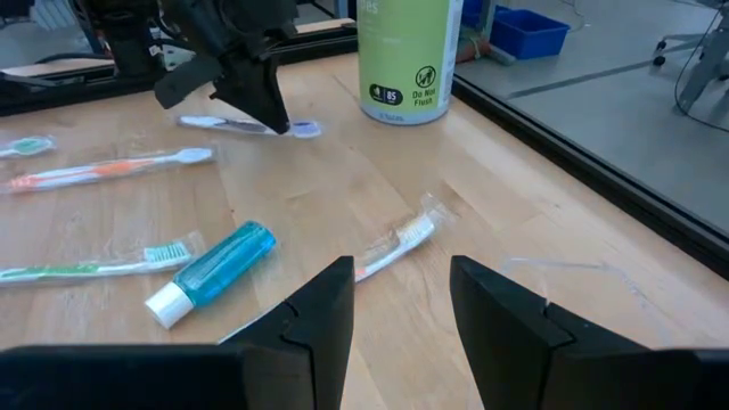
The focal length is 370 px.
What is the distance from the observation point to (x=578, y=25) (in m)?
3.28

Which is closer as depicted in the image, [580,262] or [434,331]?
[434,331]

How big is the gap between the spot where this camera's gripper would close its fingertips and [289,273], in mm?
174

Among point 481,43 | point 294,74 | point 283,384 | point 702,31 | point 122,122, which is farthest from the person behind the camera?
point 702,31

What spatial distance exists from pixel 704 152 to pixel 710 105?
591mm

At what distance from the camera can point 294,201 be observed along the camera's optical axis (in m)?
0.33

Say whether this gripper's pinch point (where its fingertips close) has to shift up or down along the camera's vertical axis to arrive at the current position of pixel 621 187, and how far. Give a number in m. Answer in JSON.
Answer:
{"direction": "up", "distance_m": 0.035}

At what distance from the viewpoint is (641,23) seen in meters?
3.29

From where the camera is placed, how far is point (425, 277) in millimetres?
263

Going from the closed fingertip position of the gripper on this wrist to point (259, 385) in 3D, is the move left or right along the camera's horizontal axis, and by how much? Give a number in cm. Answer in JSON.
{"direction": "left", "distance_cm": 2.2}

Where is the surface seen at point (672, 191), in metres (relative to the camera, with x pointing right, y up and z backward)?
(1.332, 0.067, -1.588)

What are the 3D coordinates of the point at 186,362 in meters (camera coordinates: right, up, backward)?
(-0.017, -0.015, -0.035)

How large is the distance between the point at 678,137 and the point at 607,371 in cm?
247.9

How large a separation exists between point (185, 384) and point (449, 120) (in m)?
0.42

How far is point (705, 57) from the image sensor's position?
206.4 centimetres

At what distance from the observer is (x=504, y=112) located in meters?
0.41

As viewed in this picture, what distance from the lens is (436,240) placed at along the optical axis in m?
0.29

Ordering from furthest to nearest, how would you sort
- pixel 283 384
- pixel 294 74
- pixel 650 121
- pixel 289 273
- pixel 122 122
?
pixel 650 121, pixel 294 74, pixel 122 122, pixel 289 273, pixel 283 384

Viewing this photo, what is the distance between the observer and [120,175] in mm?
358

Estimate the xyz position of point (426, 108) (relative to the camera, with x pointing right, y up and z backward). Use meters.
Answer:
(0.066, 0.108, -0.406)

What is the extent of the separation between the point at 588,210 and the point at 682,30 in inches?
159.65

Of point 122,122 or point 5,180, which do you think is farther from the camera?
point 122,122

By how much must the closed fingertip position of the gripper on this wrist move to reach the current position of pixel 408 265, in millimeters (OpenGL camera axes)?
(20, -25, -163)

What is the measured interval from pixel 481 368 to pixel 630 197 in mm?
295

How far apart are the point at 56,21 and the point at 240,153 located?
8.087 feet

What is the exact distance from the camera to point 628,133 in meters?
1.94

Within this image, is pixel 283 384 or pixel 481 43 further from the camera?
pixel 481 43
